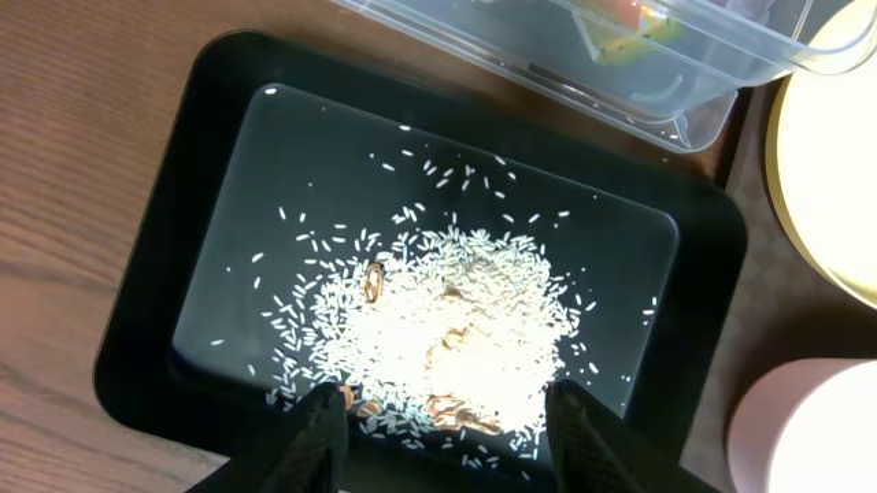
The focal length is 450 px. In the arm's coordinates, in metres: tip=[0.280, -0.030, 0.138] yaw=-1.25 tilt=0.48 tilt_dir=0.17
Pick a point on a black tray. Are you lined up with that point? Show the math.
Black tray: at (652, 230)
Where the gripper would land: (418, 314)
Gap right in the picture ≈ 0.131 m
Gap up in the picture ≈ 0.047 m
Picture right, in the arm's axes = (cos(yaw), sin(yaw)) = (cos(-1.25), sin(-1.25)) = (0.315, -0.949)
Picture up, in the arm's axes = (-sin(yaw), cos(yaw)) = (0.949, 0.315)
Move = gap right × picture right + gap up × picture up = 0.131 × (0.315, -0.949) + 0.047 × (0.949, 0.315) = (0.086, -0.110) m
Target = tip + move = (0.280, -0.030) + (0.086, -0.110) = (0.366, -0.140) m
Length of the move = √(0.086² + (-0.110)²) = 0.140 m
Lined up (within 0.02 m)? 0.140 ≥ 0.02, so no
